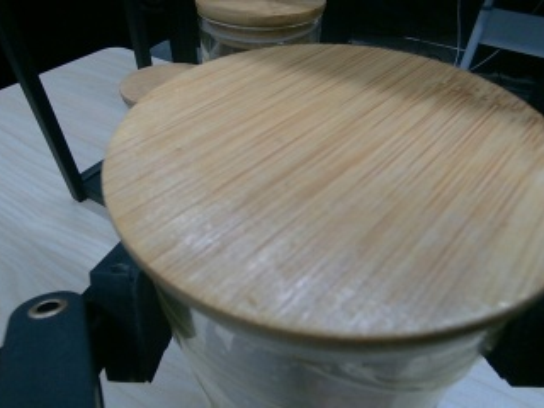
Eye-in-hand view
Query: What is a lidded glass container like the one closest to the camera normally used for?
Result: It is normally used for storing things such as dry food.
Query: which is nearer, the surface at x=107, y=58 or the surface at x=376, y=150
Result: The surface at x=376, y=150
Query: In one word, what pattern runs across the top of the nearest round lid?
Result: Stripes
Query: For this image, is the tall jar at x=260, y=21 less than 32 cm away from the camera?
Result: Yes
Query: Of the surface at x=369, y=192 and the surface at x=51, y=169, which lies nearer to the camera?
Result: The surface at x=369, y=192
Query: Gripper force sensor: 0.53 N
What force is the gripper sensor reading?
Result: The gripper force sensor reads 0.53 N.
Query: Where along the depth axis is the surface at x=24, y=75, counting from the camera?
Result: About 24.1 cm
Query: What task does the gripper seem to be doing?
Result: Gripping a lidded jar
